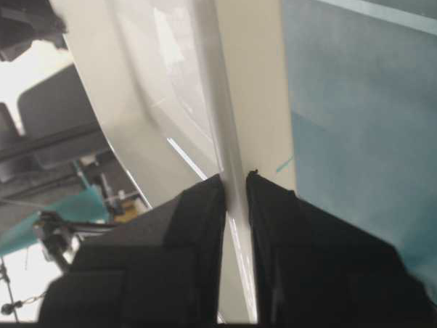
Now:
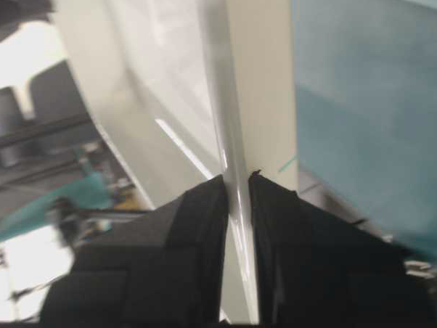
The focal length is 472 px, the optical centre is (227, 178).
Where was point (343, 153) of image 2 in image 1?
[320, 168]
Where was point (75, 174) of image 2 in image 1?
[72, 187]
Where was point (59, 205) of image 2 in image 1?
[44, 225]
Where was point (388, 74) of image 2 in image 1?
[356, 89]
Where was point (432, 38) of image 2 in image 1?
[395, 53]
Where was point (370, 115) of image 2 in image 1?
[342, 130]
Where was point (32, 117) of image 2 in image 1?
[23, 132]
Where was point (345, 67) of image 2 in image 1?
[316, 82]
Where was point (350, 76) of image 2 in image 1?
[321, 91]
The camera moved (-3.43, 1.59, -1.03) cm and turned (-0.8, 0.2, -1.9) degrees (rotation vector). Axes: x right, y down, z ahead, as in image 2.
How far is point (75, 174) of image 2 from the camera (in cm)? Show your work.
In image 1: (72, 187)
Lens distortion: small
Corrected for the turn = (72, 187) rotated by (0.8, -0.2, 1.9) degrees = (70, 175)
Parallax in x = 70 − 75 = -5 px, too small to triangulate
Depth ≈ 457.6 cm
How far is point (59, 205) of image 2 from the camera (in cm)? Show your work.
In image 1: (44, 225)
Lens distortion: small
Corrected for the turn = (44, 225) rotated by (0.8, -0.2, 1.9) degrees = (41, 212)
Parallax in x = 41 − 59 = -18 px
Pixels from centre = 41 − 227 = -186 px
Depth = (focal length × move right − pixels from centre × move ahead) / parallax = (472 × (-3.43) − (-186) × (-1.03)) / (-18) = (-1618.96 − 191.58) / (-18) = -1810.54 / (-18) = 100.6 cm
